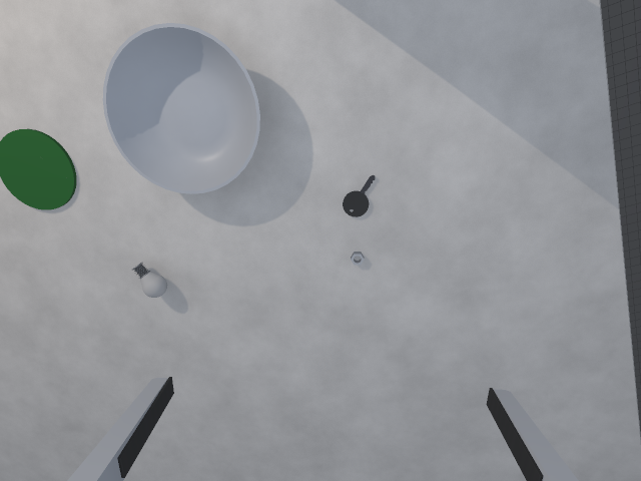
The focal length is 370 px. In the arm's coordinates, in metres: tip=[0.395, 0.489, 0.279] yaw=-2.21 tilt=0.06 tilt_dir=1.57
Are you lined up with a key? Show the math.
Key: at (358, 200)
Spot straight below the gripper: (346, 197)
Gap right in the image ≈ 0.012 m
Gap up in the image ≈ -0.003 m
Image right, in the arm's axes = (cos(yaw), sin(yaw)) = (cos(-2.21), sin(-2.21)) = (-0.597, -0.803)
Image up, in the arm's axes = (-sin(yaw), cos(yaw)) = (0.803, -0.597)
Move = gap right × image right + gap up × image up = 0.012 × (-0.597, -0.803) + (-0.003) × (0.803, -0.597) = (-0.010, -0.008) m
Target = tip + move = (0.395, 0.489) + (-0.010, -0.008) = (0.385, 0.481) m
Length of the move = √((-0.010)² + (-0.008)²) = 0.013 m
Lined up (within 0.02 m)? 0.013 < 0.02, so yes
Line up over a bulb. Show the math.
Bulb: at (151, 282)
Spot straight below the gripper: (346, 197)
Gap right in the image ≈ -0.213 m
Gap up in the image ≈ -0.099 m
Image right, in the arm's axes = (cos(yaw), sin(yaw)) = (cos(-2.21), sin(-2.21)) = (-0.597, -0.803)
Image up, in the arm's axes = (-sin(yaw), cos(yaw)) = (0.803, -0.597)
Move = gap right × image right + gap up × image up = -0.213 × (-0.597, -0.803) + (-0.099) × (0.803, -0.597) = (0.048, 0.230) m
Target = tip + move = (0.395, 0.489) + (0.048, 0.230) = (0.443, 0.719) m
Length of the move = √(0.048² + 0.230²) = 0.235 m
Lined up already (within 0.02 m)? 0.235 ≥ 0.02, so no
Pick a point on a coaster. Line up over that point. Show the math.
Coaster: at (36, 169)
Spot straight below the gripper: (346, 197)
Gap right in the image ≈ -0.334 m
Gap up in the image ≈ 0.018 m
Image right, in the arm's axes = (cos(yaw), sin(yaw)) = (cos(-2.21), sin(-2.21)) = (-0.597, -0.803)
Image up, in the arm's axes = (-sin(yaw), cos(yaw)) = (0.803, -0.597)
Move = gap right × image right + gap up × image up = -0.334 × (-0.597, -0.803) + 0.018 × (0.803, -0.597) = (0.214, 0.257) m
Target = tip + move = (0.395, 0.489) + (0.214, 0.257) = (0.609, 0.746) m
Length of the move = √(0.214² + 0.257²) = 0.334 m
Lined up already (within 0.02 m)? 0.334 ≥ 0.02, so no
